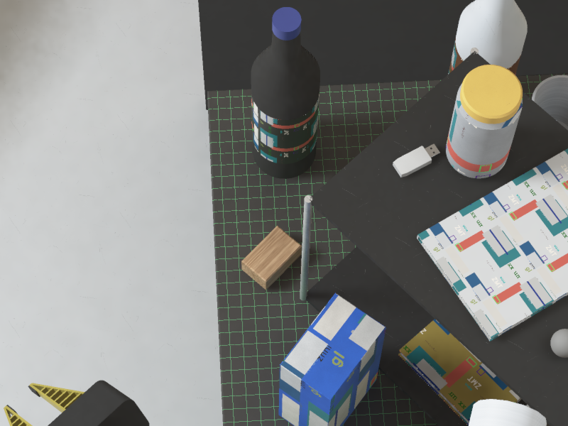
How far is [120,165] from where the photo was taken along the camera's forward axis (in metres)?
2.678

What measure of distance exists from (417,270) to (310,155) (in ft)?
1.164

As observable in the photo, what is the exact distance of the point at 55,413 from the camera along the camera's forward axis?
2.506m

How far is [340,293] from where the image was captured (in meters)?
1.907

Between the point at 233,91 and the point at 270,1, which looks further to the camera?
the point at 270,1

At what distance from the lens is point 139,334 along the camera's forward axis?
255.9 cm

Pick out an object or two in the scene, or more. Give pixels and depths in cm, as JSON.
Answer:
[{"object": "box", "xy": [331, 366], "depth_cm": 169.9}, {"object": "plug", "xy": [415, 160], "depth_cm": 167.7}]

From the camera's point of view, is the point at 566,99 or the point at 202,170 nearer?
the point at 566,99

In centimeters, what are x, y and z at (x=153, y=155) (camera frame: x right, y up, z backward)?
(-21.1, 9.3, -268.6)

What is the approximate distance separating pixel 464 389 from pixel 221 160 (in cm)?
40.1

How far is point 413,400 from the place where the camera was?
73.09 inches

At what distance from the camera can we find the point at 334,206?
1664 millimetres

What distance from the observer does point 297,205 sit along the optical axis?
1960 millimetres

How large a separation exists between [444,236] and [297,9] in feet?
2.895

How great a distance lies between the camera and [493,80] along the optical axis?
1574 millimetres

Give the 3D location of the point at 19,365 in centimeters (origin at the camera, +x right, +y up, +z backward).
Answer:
(-40.3, -23.2, -253.7)

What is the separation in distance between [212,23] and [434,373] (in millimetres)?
819

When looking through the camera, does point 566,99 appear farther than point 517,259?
Yes
